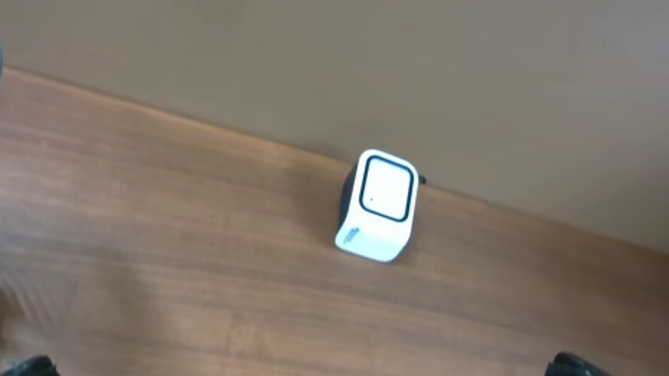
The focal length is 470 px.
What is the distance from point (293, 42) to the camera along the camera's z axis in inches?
23.06

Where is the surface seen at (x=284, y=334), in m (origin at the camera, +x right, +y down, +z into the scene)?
(-0.057, 0.167, 0.521)

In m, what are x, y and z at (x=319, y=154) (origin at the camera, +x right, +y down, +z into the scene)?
(-0.024, -0.050, 0.726)

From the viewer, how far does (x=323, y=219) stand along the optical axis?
648mm

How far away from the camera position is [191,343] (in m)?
0.473

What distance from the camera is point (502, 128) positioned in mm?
699

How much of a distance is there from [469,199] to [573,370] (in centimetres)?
73.6

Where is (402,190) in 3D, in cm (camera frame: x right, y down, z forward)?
(9.0, 0.5, 63.1)

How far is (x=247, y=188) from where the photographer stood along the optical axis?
0.630 m

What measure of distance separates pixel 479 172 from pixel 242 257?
417mm

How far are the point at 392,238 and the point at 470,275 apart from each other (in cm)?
16.5

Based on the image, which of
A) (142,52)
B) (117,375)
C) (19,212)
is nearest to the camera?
(117,375)

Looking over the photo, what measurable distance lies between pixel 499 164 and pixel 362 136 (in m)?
0.228

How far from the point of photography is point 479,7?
0.555m

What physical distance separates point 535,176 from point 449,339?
32.8 centimetres

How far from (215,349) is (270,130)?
13.20 inches

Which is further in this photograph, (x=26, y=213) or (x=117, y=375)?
(x=26, y=213)

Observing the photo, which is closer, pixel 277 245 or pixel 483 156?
pixel 277 245

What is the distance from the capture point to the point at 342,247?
0.626 meters

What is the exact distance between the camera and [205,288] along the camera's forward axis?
1.698 feet

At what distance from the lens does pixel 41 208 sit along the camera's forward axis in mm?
497

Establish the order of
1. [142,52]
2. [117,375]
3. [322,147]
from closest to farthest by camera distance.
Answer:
[117,375]
[142,52]
[322,147]

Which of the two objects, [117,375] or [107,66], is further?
[107,66]
